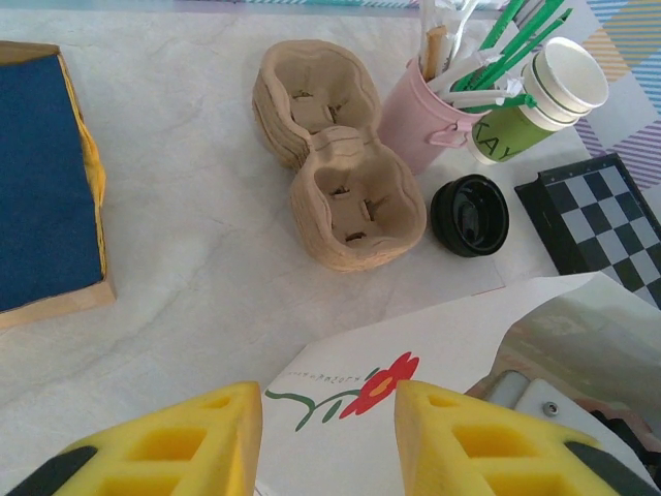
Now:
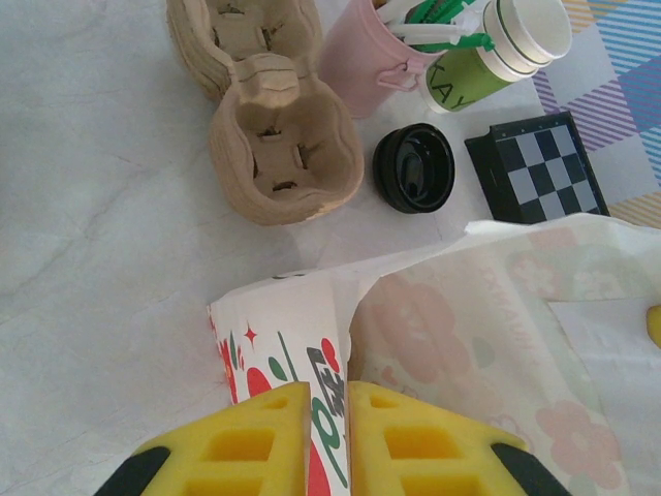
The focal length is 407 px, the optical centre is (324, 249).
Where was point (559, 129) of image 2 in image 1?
[608, 170]
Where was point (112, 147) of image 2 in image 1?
[208, 212]
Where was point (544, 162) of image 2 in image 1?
[597, 202]
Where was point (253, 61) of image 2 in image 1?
[326, 133]
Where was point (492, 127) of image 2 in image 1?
[540, 173]
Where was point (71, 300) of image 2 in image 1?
[179, 342]
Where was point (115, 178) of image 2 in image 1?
[211, 237]
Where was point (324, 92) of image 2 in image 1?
[387, 154]
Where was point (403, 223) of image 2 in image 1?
[463, 267]
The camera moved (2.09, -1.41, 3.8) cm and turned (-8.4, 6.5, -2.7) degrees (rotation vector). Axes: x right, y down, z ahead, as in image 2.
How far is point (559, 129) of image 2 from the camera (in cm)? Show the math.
Match in image 1: (608, 170)
Lens distortion: small
With the camera's turn undone = (608, 170) rotated by (8.4, -6.5, 2.7) degrees = (557, 126)
Parallax in y = 126 − 129 = -3 px, too small to triangulate
Depth ≈ 54.7 cm
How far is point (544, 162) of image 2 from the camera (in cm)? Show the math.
Match in image 1: (597, 202)
Lens distortion: small
With the camera's turn undone = (597, 202) rotated by (8.4, -6.5, 2.7) degrees = (543, 157)
Parallax in y = 157 − 162 = -5 px, too small to triangulate
Depth ≈ 51.5 cm
